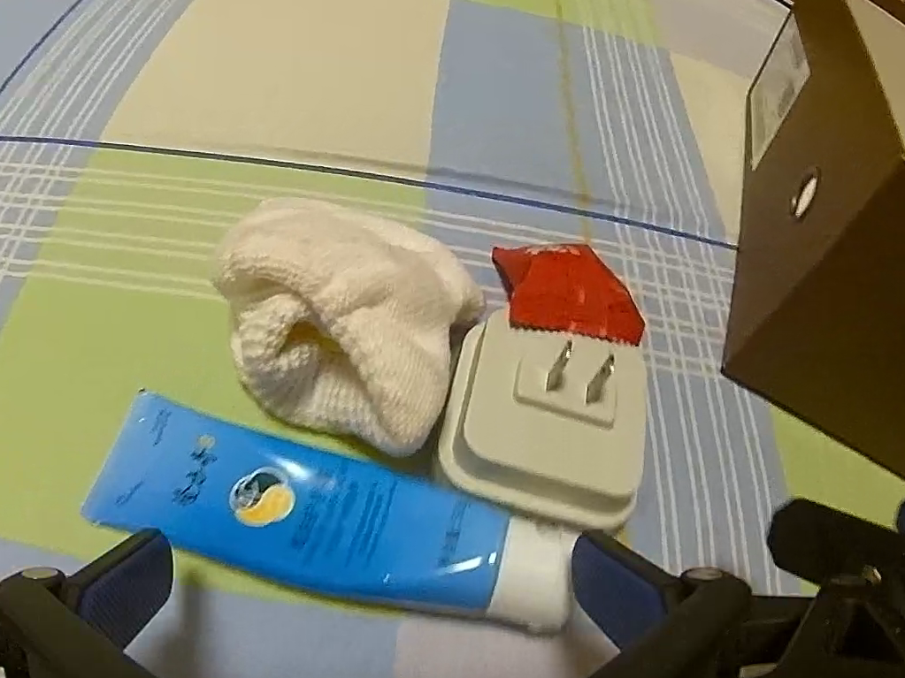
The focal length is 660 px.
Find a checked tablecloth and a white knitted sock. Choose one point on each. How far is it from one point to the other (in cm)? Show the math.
Checked tablecloth: pixel (303, 80), depth ≈ 29.3 cm
White knitted sock: pixel (348, 337), depth ≈ 16.8 cm
Difference in the image plane ≈ 13.5 cm
Depth difference = 29.3 - 16.8 = 12.5 cm
Total distance = √(difference in the image plane² + depth difference²) = √(13.5² + 12.5²) = 18.4 cm
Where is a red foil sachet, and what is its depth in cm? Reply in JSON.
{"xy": [569, 297], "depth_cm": 20.1}
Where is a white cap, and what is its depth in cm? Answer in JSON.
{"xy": [534, 575], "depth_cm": 16.0}
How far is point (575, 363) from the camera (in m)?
0.192
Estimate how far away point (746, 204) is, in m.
0.278
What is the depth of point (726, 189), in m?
0.295
